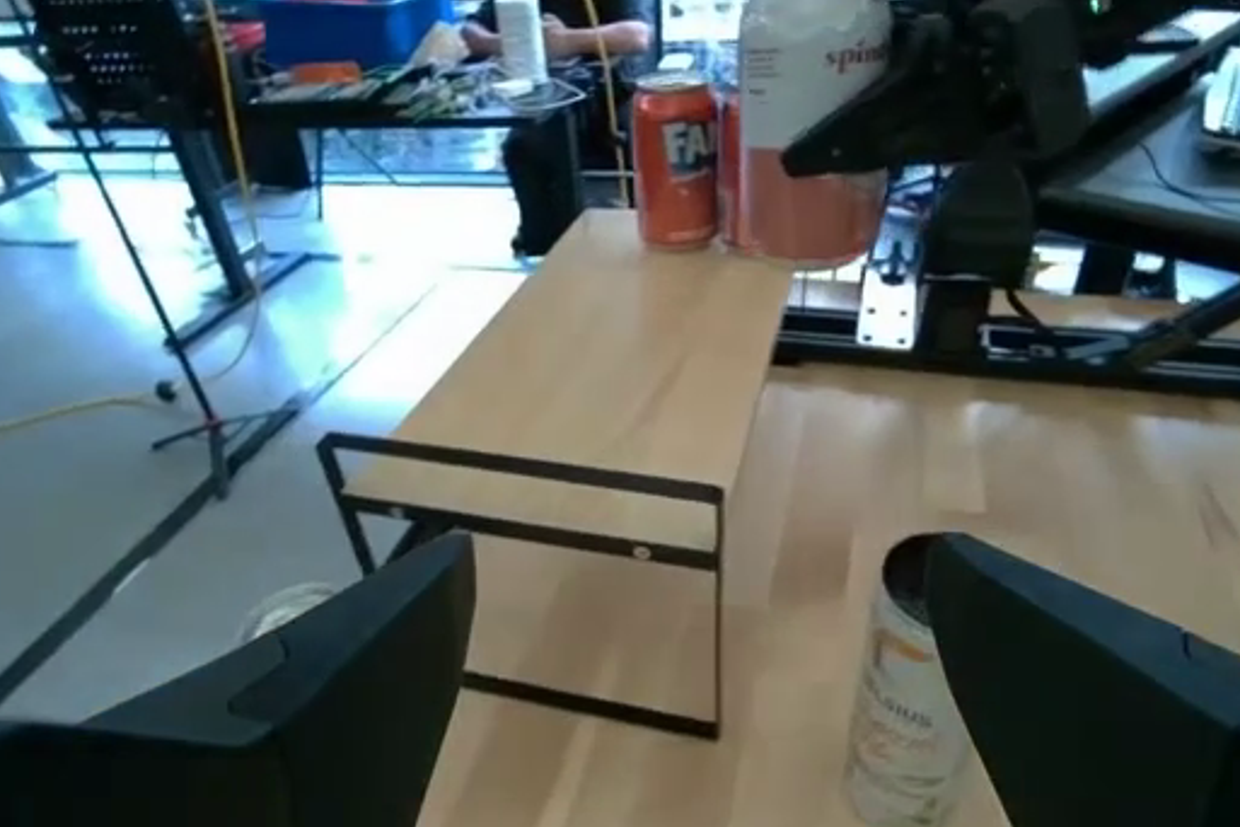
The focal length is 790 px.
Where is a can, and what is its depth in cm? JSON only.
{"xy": [675, 105], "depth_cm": 55.1}
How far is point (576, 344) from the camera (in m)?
0.510
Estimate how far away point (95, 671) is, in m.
1.564
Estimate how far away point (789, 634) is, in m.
0.489
